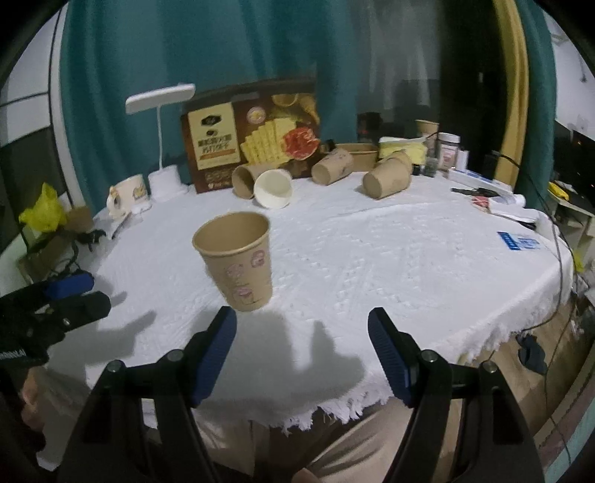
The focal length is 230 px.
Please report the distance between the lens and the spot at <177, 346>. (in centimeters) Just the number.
19.1

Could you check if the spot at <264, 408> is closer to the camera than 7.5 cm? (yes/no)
no

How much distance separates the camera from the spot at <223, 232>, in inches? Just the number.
9.0

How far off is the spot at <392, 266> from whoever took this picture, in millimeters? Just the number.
265

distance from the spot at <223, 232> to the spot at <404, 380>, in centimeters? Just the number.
21.1

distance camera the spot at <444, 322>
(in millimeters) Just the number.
188

